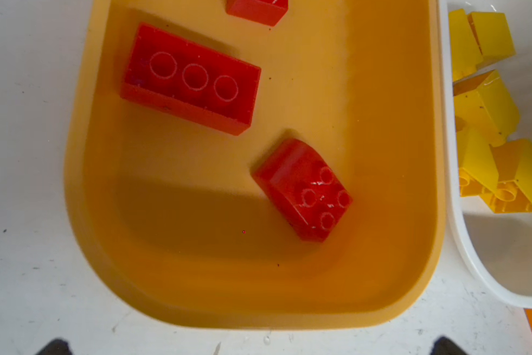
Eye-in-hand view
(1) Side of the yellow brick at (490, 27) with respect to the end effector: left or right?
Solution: right
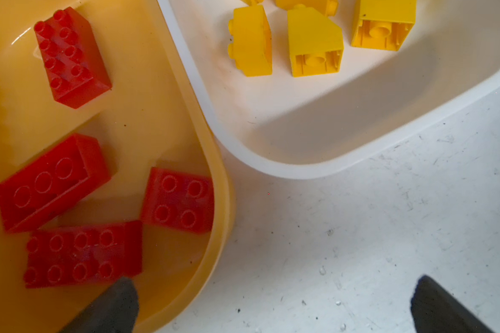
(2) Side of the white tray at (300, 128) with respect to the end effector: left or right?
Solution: right
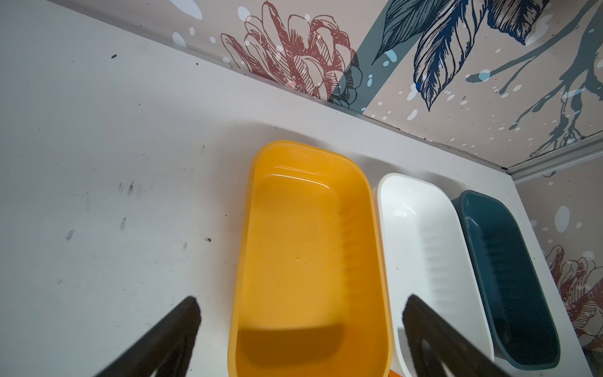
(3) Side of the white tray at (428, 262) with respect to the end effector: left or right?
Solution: right
